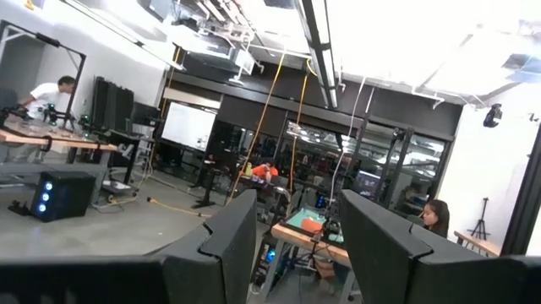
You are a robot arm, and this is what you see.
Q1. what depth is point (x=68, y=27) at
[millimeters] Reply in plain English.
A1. Looking through the camera, point (x=68, y=27) is about 3504 mm away.

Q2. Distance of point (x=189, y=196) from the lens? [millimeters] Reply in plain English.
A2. The camera sees point (x=189, y=196) at a depth of 4876 mm.

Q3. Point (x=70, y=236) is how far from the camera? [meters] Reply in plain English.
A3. Point (x=70, y=236) appears at a camera distance of 2.576 m.

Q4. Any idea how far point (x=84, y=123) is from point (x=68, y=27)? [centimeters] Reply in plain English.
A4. Measured in 3D, the distance from point (x=84, y=123) to point (x=68, y=27) is 130.5 cm.

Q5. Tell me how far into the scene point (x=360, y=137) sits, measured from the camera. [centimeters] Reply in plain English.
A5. From the lens, point (x=360, y=137) is about 478.9 cm away.

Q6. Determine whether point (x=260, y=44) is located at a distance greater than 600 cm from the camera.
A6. No.

